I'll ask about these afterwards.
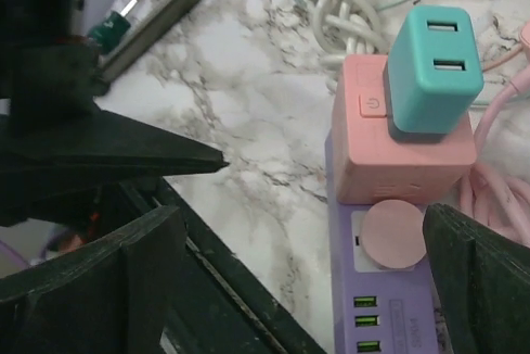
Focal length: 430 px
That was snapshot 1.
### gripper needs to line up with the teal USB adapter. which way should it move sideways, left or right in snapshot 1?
Right.

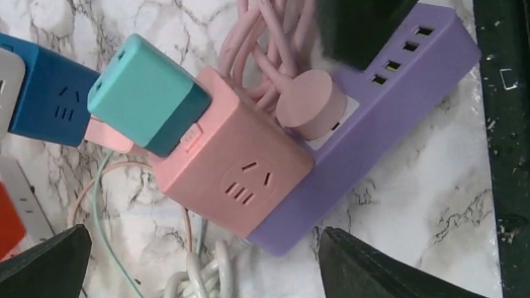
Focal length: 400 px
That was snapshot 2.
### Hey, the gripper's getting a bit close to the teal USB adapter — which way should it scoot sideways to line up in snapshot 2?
Left.

